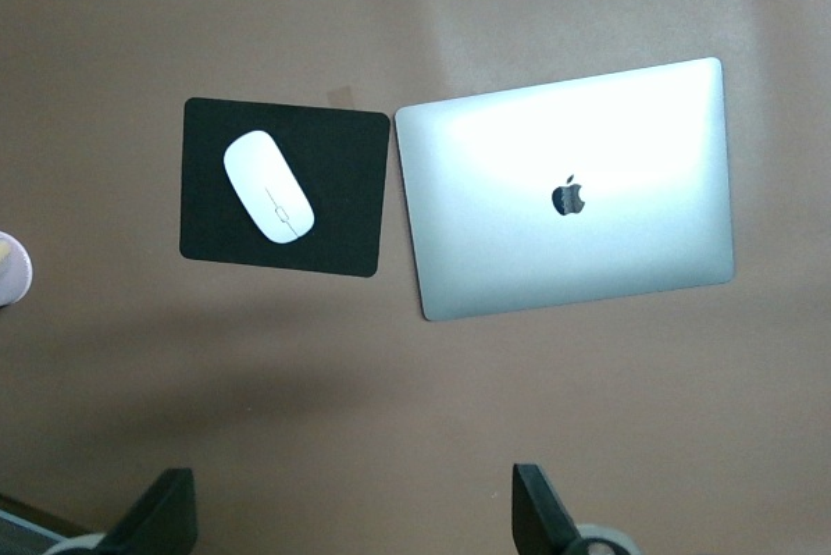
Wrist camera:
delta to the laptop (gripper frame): 176 mm right, then 109 mm up, then 364 mm forward
